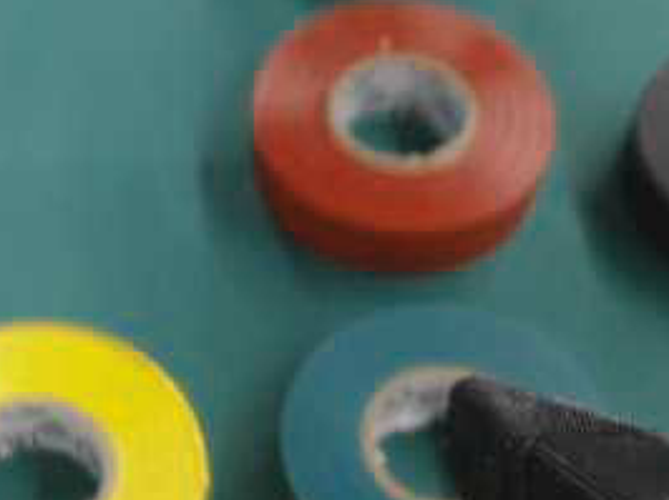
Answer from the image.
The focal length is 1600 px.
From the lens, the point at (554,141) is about 392 mm away.
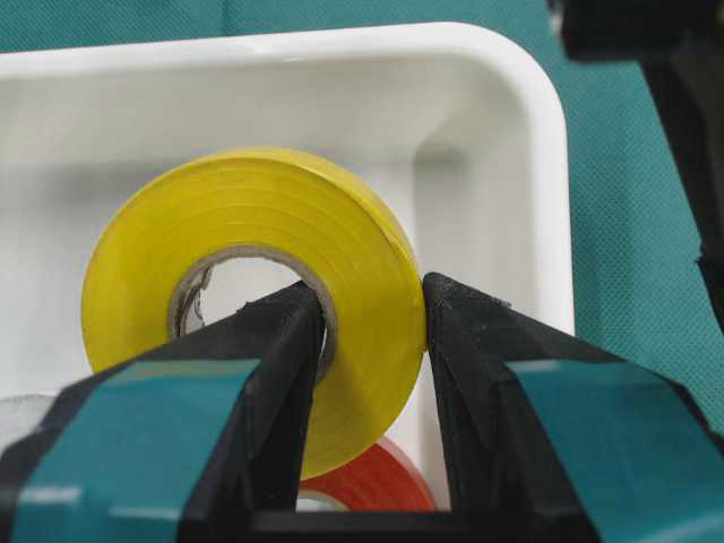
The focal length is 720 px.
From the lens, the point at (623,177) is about 214 mm away.
